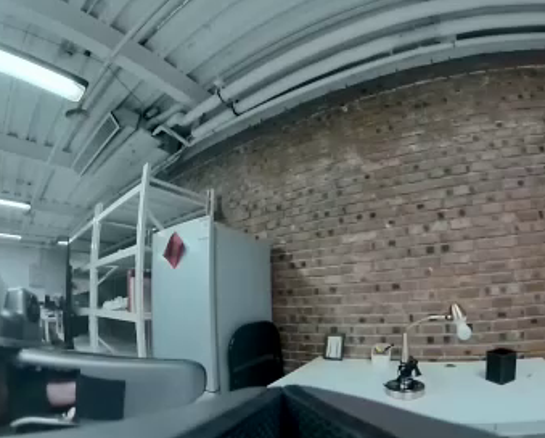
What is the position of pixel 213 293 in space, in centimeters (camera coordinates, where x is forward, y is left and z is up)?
(107.1, 28.0, -34.1)

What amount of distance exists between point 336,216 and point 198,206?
3.769ft

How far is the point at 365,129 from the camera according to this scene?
150.4 cm

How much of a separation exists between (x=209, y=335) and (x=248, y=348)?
24.2 centimetres

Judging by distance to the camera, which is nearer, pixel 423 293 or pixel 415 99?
pixel 423 293

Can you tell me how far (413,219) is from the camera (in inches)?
47.59

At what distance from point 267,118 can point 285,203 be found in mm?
815

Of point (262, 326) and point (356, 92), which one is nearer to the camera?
point (262, 326)

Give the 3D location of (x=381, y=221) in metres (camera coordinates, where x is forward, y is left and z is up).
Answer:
(1.305, -0.613, 0.000)

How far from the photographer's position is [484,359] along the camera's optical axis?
0.811 meters

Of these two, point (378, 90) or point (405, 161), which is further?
point (378, 90)

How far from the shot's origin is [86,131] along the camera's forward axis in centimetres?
240.8

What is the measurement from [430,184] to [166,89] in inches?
78.26

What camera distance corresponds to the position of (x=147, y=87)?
203.4 centimetres

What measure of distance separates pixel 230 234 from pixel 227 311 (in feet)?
1.316

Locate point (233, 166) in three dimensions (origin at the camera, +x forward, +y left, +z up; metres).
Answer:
(2.084, 0.326, 0.449)

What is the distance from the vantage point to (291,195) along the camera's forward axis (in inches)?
66.14

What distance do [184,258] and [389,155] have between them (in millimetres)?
1299

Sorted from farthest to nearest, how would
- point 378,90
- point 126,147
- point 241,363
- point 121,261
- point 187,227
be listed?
point 126,147 > point 121,261 > point 378,90 > point 187,227 > point 241,363

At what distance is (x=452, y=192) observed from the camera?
1.131 m

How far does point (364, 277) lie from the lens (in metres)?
1.273

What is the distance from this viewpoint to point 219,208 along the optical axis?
2.049 m

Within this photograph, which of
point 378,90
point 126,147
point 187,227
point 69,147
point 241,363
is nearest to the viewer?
point 241,363
